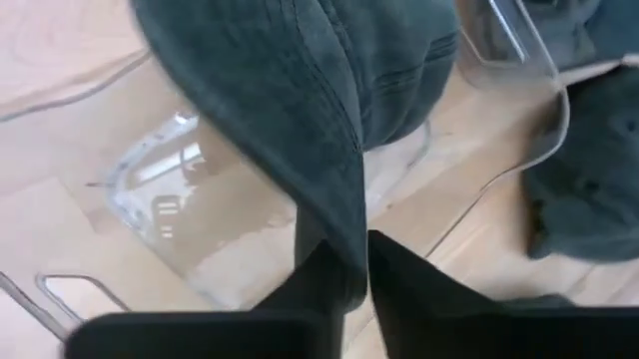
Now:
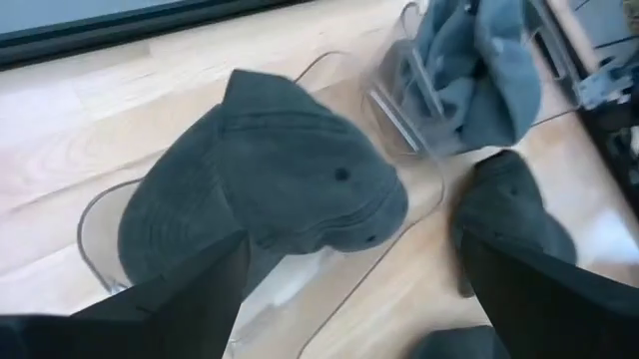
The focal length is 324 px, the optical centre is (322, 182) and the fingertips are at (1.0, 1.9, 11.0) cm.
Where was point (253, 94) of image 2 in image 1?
out of view
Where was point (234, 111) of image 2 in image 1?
out of view
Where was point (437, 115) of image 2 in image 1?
[564, 1]
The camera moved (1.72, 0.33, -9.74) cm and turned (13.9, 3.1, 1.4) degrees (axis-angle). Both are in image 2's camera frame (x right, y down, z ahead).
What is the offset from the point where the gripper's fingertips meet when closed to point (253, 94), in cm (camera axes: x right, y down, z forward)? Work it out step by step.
Match in image 1: out of view, so can't triangulate
Estimated depth: about 24.0 cm
Right of the camera = (x - centre x) * depth / focal length = (253 - 322) * 24.0 / 324 = -5.1 cm
Down from the camera = (y - centre y) * depth / focal length = (94 - 182) * 24.0 / 324 = -6.5 cm
From the fingertips = (right, down, depth) - fingertips = (-5.1, -6.5, 24.0) - (1.0, 1.9, 11.0) = (-6.1, -8.4, 13.0) cm
Is that point where the fingertips would close? no
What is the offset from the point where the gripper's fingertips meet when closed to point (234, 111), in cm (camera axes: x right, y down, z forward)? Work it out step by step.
Match in image 1: out of view, so can't triangulate
Estimated depth: about 23.5 cm
Right of the camera = (x - centre x) * depth / focal length = (234 - 322) * 23.5 / 324 = -6.4 cm
Down from the camera = (y - centre y) * depth / focal length = (111 - 182) * 23.5 / 324 = -5.1 cm
From the fingertips = (right, down, depth) - fingertips = (-6.4, -5.1, 23.5) - (1.0, 1.9, 11.0) = (-7.4, -7.0, 12.5) cm
Is that point where the fingertips would close? no
